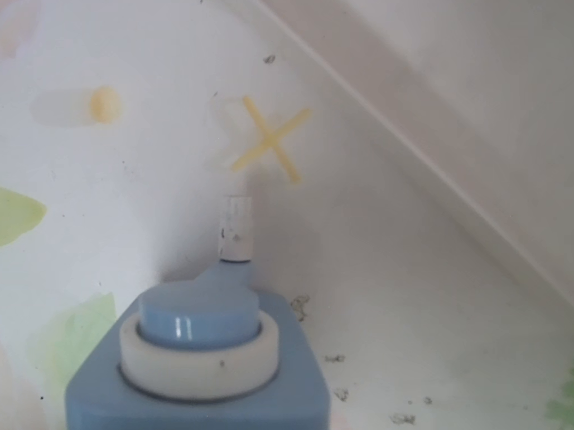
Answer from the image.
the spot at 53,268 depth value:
5.2 inches
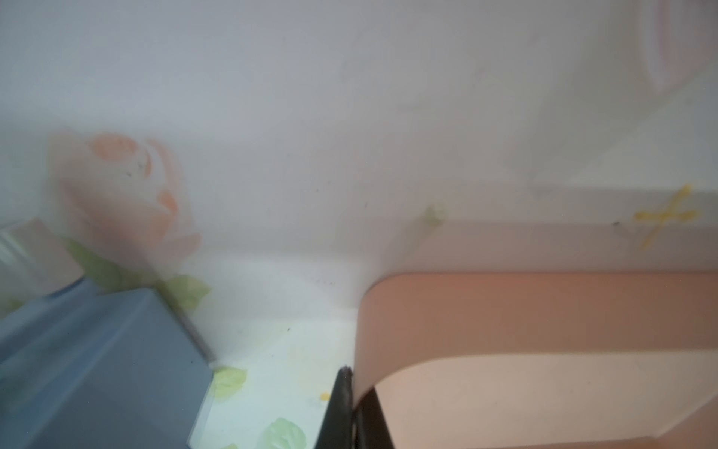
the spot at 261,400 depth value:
5.6 inches
